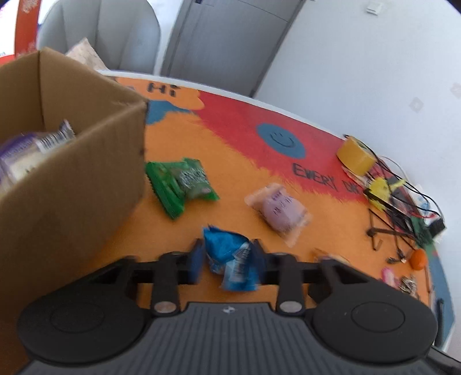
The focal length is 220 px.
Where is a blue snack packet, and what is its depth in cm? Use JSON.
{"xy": [229, 254], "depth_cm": 13.3}
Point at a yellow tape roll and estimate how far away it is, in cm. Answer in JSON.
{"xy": [353, 154], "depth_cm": 37.3}
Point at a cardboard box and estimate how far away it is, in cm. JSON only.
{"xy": [60, 214], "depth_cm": 6.7}
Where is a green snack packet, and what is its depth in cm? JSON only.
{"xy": [189, 173], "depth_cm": 17.3}
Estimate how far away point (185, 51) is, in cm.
143.3
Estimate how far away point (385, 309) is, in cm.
4.8
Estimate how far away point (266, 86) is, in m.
1.66
